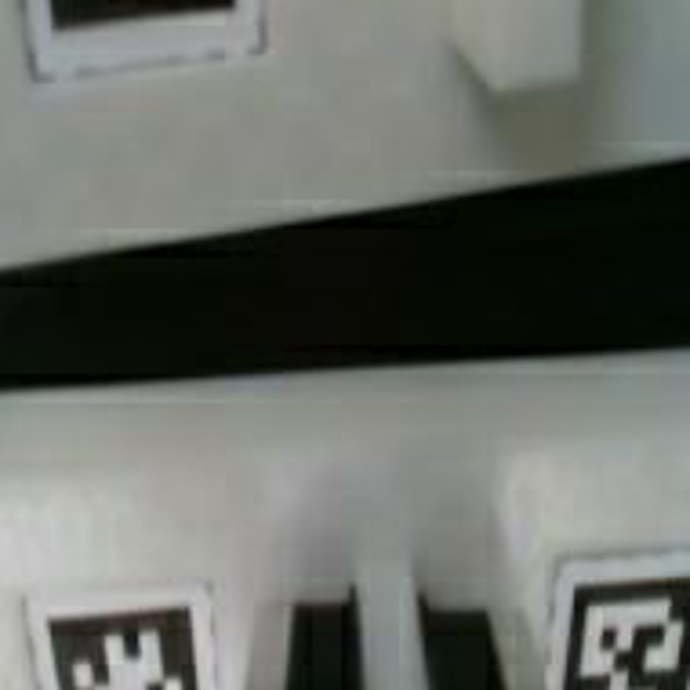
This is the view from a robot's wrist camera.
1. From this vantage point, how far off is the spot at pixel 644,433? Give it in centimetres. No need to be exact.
I'd estimate 7 centimetres.
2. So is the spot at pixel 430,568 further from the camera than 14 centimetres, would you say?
no
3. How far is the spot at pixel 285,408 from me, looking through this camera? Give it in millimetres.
Maybe 72 millimetres.
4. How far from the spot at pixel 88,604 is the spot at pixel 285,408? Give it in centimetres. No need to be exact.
Looks like 3 centimetres.
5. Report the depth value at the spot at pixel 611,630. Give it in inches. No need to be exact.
It's roughly 3 inches from the lens.
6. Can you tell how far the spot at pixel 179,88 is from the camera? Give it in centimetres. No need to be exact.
Around 7 centimetres.
